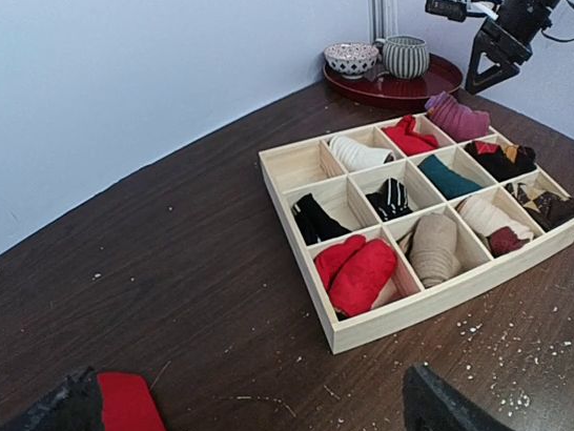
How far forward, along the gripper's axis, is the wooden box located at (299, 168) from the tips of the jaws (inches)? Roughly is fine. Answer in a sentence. In the gripper's forward direction, the gap from the tips to the wooden box measures 15 in.
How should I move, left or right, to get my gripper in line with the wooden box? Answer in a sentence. To line up with the wooden box, the gripper must shift right.
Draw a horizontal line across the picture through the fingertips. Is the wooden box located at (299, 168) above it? Yes.
